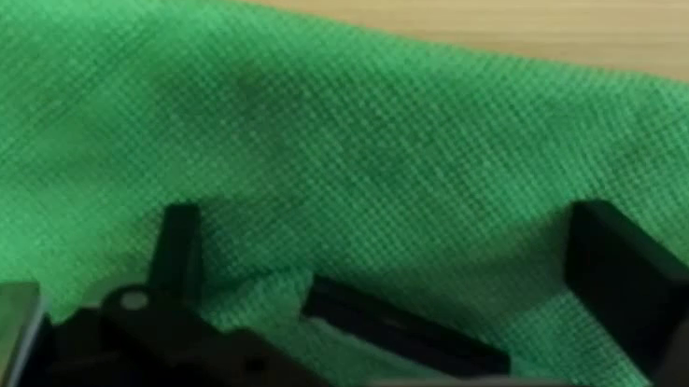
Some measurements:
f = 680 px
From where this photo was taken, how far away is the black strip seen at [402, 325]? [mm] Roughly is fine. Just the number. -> 158
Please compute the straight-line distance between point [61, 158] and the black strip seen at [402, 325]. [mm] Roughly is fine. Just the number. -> 85
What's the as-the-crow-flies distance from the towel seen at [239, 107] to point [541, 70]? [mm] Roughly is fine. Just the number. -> 63
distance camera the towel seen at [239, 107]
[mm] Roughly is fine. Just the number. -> 143
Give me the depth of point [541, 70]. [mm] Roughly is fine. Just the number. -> 146
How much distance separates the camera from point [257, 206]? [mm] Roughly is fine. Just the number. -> 151
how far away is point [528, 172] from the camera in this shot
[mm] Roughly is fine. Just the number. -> 150
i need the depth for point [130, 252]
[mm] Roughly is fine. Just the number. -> 154
